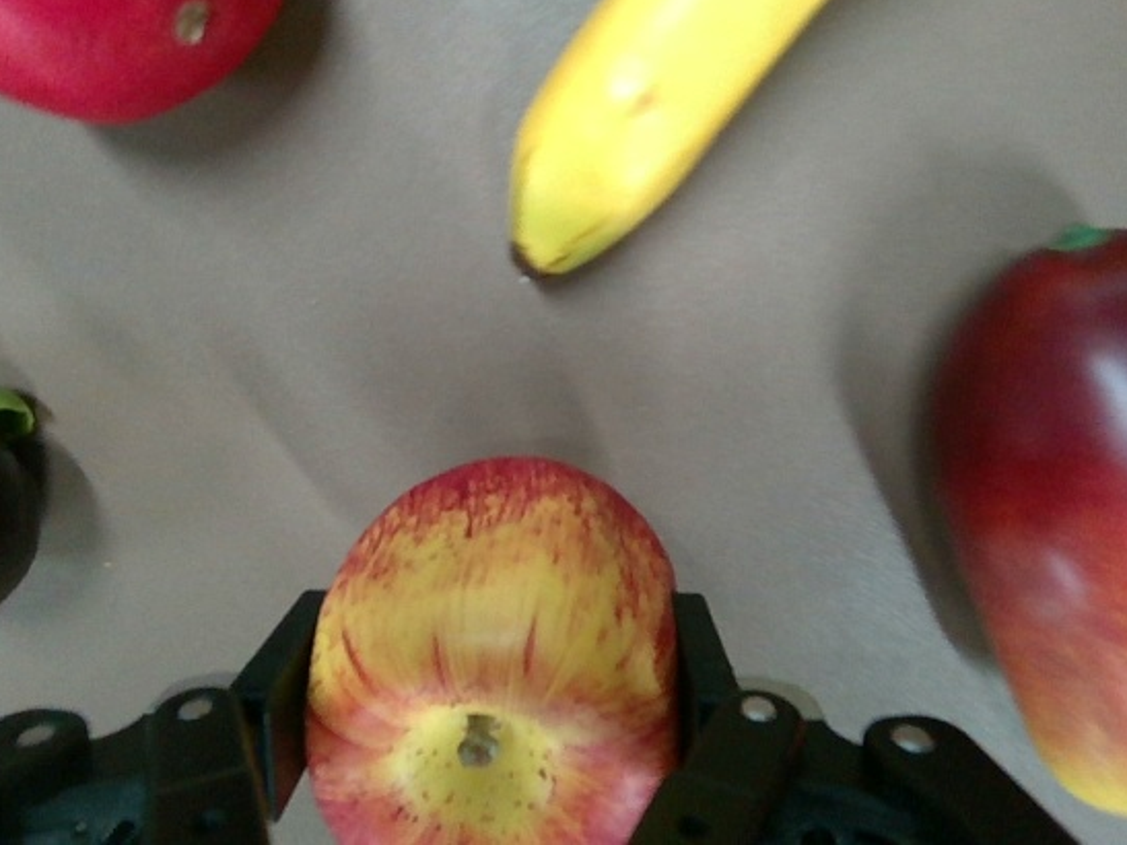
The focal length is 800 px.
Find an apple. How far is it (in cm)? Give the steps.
Position in the image: (493, 668)
Edge pixels: (314, 651), (674, 651)
Apparent size = 674 - 314 = 360 px
Real size: about 5.9 cm
Distance = focal length * real size / apparent size = 800 * 5.9 / 360 = 13.1 cm
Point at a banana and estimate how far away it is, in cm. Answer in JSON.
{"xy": [691, 29], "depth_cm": 14.9}
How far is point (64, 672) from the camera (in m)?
0.23
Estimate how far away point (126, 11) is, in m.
0.14
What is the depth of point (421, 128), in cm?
19.3
